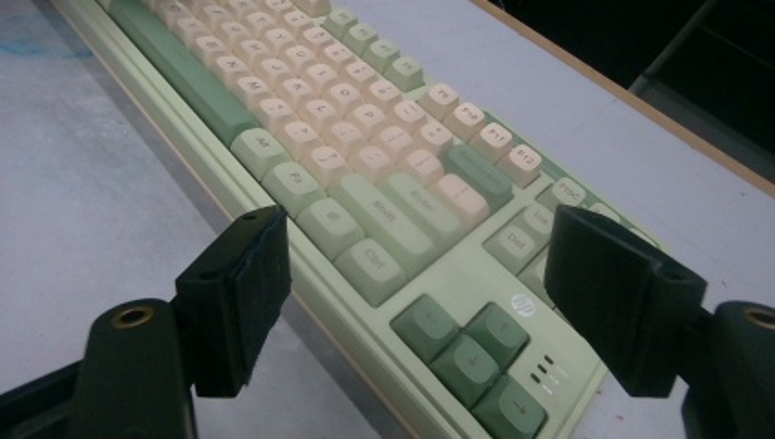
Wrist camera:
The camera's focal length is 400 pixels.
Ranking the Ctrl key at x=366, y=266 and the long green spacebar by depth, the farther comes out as the long green spacebar.
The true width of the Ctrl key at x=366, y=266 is 2.2 cm.
